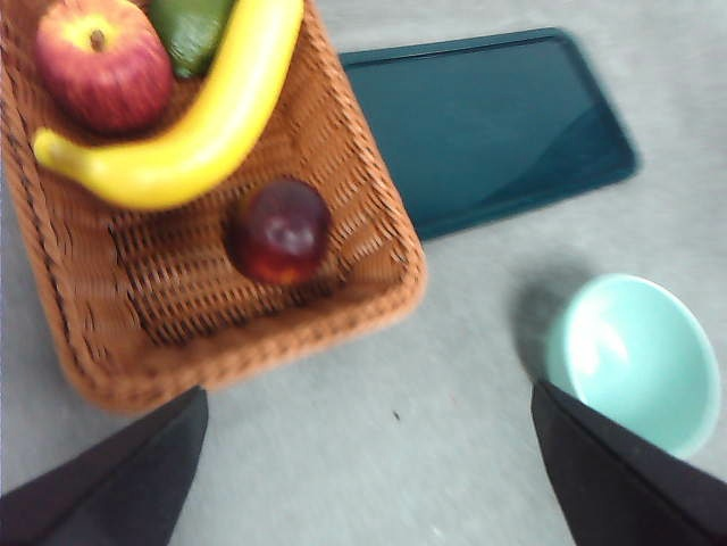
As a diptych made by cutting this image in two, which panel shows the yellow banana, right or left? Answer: left
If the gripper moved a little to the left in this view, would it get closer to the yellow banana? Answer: yes
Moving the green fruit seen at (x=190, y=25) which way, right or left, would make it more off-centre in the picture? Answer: left
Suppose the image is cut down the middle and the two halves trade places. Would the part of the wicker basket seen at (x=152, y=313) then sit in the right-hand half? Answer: yes
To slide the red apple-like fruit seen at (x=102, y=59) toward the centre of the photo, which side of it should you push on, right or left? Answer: left
